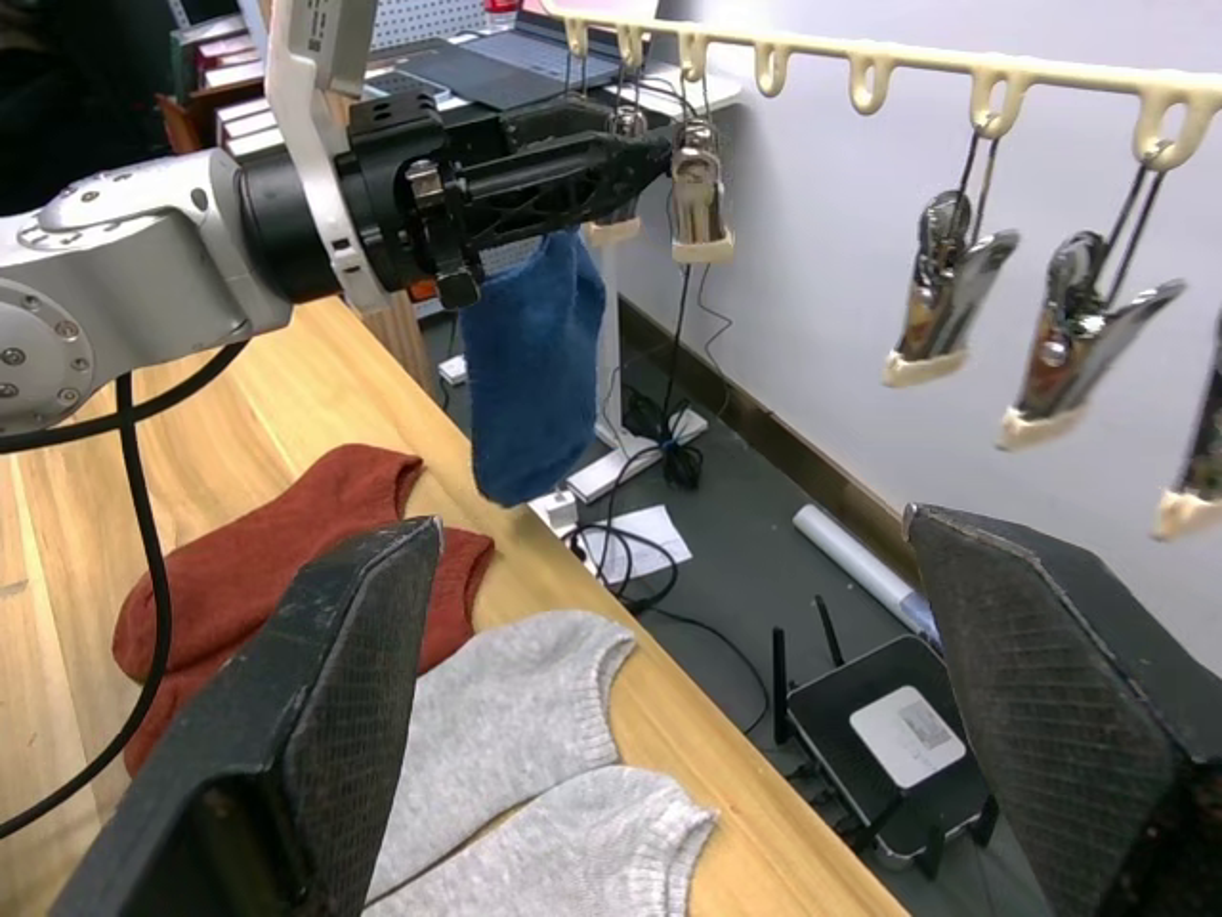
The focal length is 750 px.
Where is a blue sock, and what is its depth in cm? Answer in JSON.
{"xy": [531, 323], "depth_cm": 34.1}
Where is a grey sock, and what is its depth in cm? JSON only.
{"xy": [510, 715], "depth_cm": 32.7}
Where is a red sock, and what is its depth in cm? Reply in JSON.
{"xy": [231, 577], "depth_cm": 38.1}
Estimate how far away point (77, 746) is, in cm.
33.6
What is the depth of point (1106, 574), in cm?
7.4
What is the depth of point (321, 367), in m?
0.539
